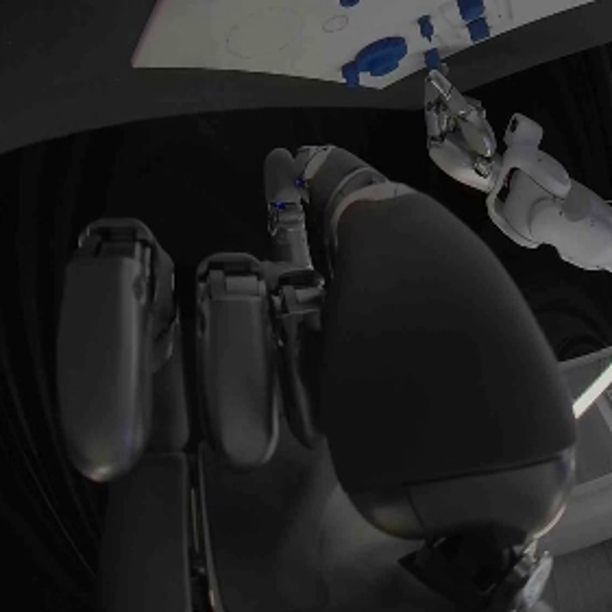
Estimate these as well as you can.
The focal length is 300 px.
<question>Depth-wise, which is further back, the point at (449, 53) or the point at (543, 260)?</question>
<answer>point at (543, 260)</answer>
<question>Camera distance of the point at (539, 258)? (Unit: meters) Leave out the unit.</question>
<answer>0.905</answer>
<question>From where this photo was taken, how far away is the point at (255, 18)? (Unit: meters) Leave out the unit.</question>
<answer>0.163</answer>
